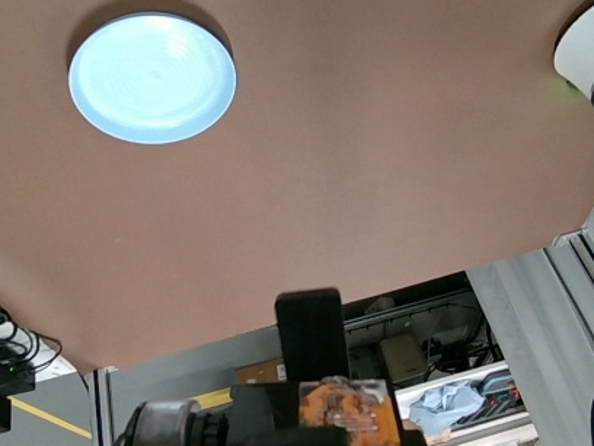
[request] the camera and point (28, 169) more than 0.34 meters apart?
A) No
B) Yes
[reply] B
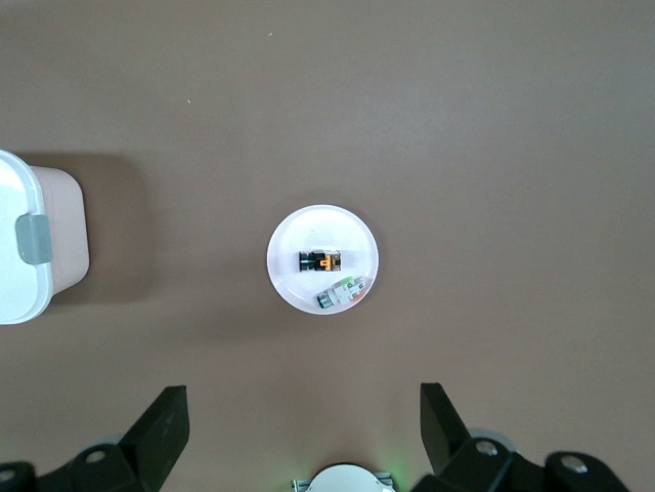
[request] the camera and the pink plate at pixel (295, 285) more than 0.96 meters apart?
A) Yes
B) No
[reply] B
